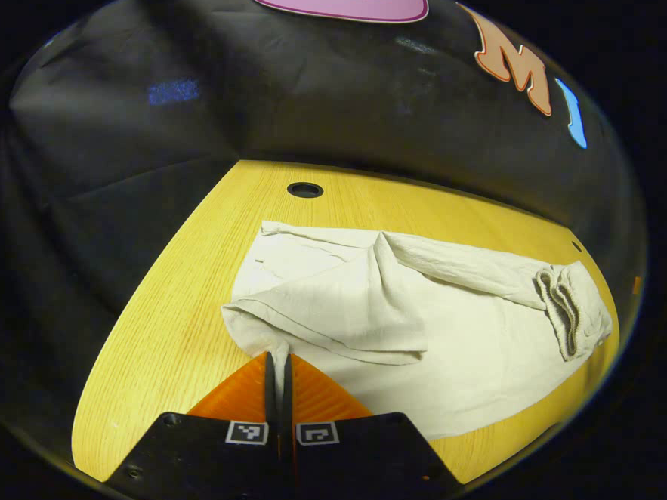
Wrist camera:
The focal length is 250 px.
**How much farther from the camera is the counter at [162, 334] than pixel [243, 432] in metres?**
0.093

**How much farther from the camera is pixel [421, 200] than pixel [177, 337] in metres?**
0.253

**How much farther from the camera is pixel [131, 285] than the trousers at [403, 319] in metres?**
0.187

**How much farther from the camera is pixel [329, 199] than pixel [211, 304] in metres?**
0.168

**Give the depth of pixel [165, 159] relative to the camera. In metres, please.**
0.308

